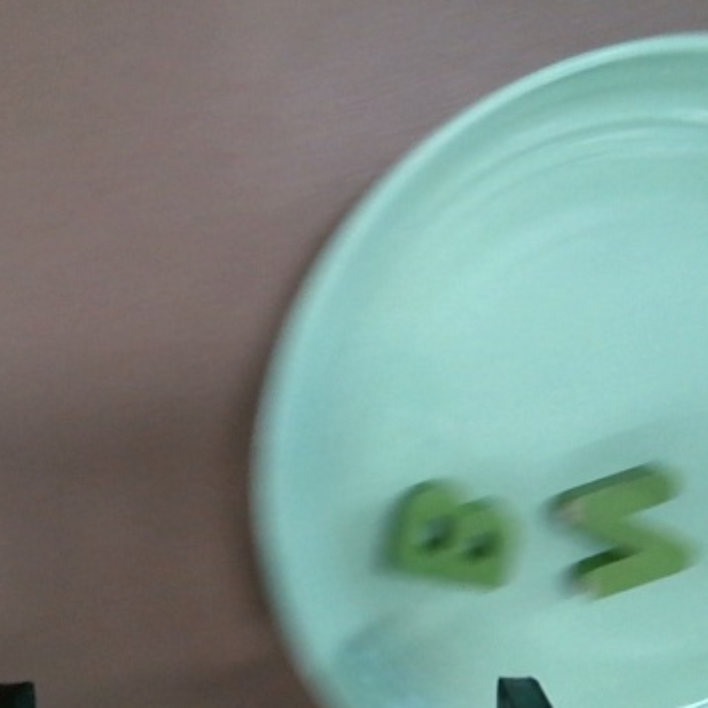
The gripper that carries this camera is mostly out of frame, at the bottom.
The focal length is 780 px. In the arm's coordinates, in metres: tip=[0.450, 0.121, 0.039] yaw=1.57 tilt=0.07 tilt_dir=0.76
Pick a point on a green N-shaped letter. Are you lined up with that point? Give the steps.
Green N-shaped letter: at (642, 556)
Going straight down, the gripper lands at: (267, 604)
Error right in the picture: about 0.099 m
Error up in the picture: about 0.012 m
Picture right, in the arm's axes = (cos(yaw), sin(yaw)) = (cos(1.57), sin(1.57)) = (0.001, 1.000)
Picture up, in the arm's axes = (-sin(yaw), cos(yaw)) = (-1.000, 0.001)
Move = error right * picture right + error up * picture up = 0.099 * (0.001, 1.000) + 0.012 * (-1.000, 0.001) = (-0.012, 0.099) m
New position = tip + move = (0.450, 0.121) + (-0.012, 0.099) = (0.438, 0.220) m
Length of the move = sqrt((-0.012)^2 + 0.099^2) = 0.100 m
Lined up (within 0.02 m)? 0.100 >= 0.02, so no
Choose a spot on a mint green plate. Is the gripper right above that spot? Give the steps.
Mint green plate: at (672, 254)
Going straight down, the gripper lands at: (267, 604)
Error right in the picture: about 0.105 m
Error up in the picture: about 0.090 m
Picture right, in the arm's axes = (cos(yaw), sin(yaw)) = (cos(1.57), sin(1.57)) = (0.001, 1.000)
Picture up, in the arm's axes = (-sin(yaw), cos(yaw)) = (-1.000, 0.001)
Move = error right * picture right + error up * picture up = 0.105 * (0.001, 1.000) + 0.090 * (-1.000, 0.001) = (-0.090, 0.105) m
New position = tip + move = (0.450, 0.121) + (-0.090, 0.105) = (0.360, 0.226) m
Length of the move = sqrt((-0.090)^2 + 0.105^2) = 0.138 m
Lined up (within 0.02 m)? 0.138 >= 0.02, so no
